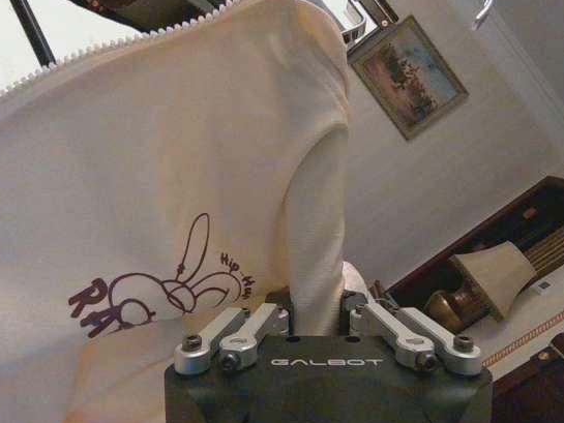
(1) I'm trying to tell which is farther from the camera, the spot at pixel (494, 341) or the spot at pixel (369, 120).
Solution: The spot at pixel (369, 120) is more distant.
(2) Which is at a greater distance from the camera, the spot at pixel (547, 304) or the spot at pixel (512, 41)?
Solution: I'd go with the spot at pixel (512, 41).
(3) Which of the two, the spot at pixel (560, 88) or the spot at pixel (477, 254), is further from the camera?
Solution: The spot at pixel (560, 88).
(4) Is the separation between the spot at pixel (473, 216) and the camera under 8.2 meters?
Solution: Yes
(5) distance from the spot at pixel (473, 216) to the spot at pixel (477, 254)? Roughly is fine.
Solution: Straight line: 1.4 meters.
